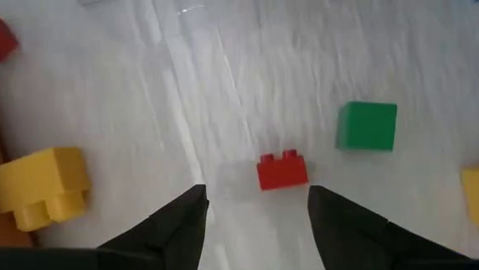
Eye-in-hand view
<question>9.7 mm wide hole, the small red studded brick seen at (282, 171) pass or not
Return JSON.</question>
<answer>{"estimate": false}</answer>
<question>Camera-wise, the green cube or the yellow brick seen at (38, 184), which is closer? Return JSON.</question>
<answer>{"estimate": "green cube"}</answer>
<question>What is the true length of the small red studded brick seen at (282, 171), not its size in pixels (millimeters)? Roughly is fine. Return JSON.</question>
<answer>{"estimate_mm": 32}</answer>
